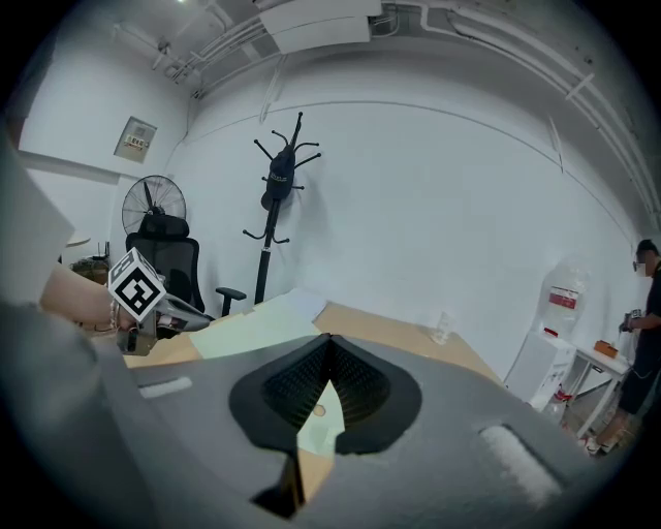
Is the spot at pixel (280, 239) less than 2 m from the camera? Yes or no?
Yes
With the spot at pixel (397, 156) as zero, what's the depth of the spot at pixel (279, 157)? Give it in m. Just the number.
-0.102
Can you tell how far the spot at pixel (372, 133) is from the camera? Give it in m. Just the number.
0.786
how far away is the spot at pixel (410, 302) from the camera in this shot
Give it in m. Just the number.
0.756
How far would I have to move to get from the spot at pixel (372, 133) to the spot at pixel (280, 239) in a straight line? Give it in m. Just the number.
0.883
